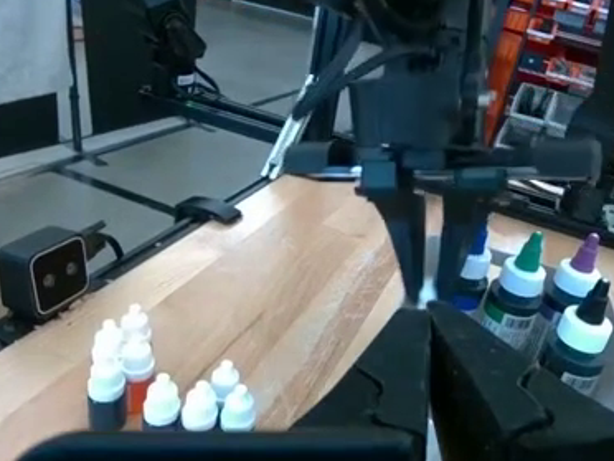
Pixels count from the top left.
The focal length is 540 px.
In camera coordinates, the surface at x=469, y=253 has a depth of 13.2 in.
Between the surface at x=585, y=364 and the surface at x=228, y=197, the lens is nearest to the surface at x=585, y=364.
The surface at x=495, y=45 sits 88.7 in from the camera.
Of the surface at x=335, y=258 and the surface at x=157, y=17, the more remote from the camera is the surface at x=157, y=17.
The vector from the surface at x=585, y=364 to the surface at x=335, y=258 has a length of 10.2 in.
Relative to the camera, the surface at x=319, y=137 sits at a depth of 28.4 in.
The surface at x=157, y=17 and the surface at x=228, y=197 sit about 11.9 in from each other.
